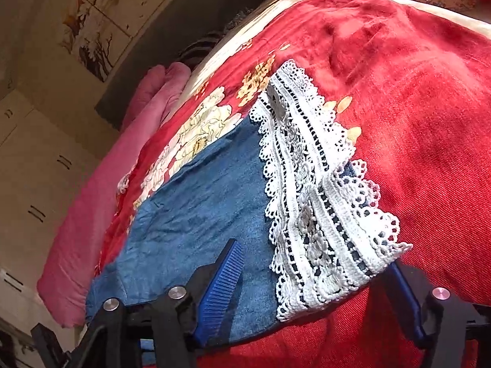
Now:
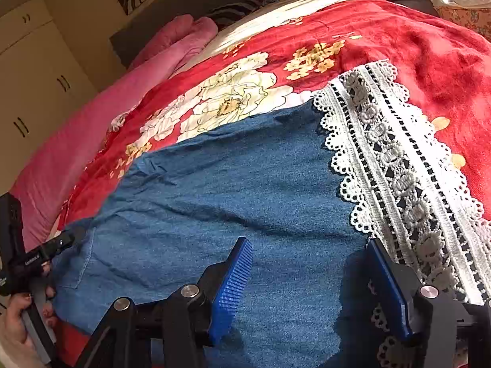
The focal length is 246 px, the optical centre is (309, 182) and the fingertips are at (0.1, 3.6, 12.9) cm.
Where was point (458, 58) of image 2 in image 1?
[363, 33]
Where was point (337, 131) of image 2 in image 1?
[267, 137]
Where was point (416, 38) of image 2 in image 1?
[329, 28]
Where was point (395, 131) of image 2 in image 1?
[299, 129]
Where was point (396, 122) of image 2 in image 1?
[299, 120]
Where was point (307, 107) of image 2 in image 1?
[247, 122]
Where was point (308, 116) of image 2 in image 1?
[249, 129]
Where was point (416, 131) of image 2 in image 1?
[318, 121]
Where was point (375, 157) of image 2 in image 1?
[289, 156]
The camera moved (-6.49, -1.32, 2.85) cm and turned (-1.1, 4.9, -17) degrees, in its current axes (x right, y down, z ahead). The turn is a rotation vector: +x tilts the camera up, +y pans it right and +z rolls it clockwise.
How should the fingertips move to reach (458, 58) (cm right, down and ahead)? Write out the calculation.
In image 1: (363, 33)
Lens distortion: too large to triangulate
Depth by eye ≈ 18.1 cm
Right of the camera ≈ 14.3 cm
Down from the camera ≈ -11.9 cm
From the fingertips = (right, down, depth) - fingertips = (14.3, -11.9, 18.1) - (0.1, 3.6, 12.9) = (14.2, -15.5, 5.2) cm
Between the fingers? no
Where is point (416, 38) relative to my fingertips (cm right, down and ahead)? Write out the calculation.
In image 1: (329, 28)
Lens distortion: too large to triangulate
Depth by eye ≈ 22.5 cm
Right of the camera ≈ 12.2 cm
Down from the camera ≈ -16.4 cm
From the fingertips = (right, down, depth) - fingertips = (12.2, -16.4, 22.5) - (0.1, 3.6, 12.9) = (12.1, -20.0, 9.6) cm
Between the fingers? no
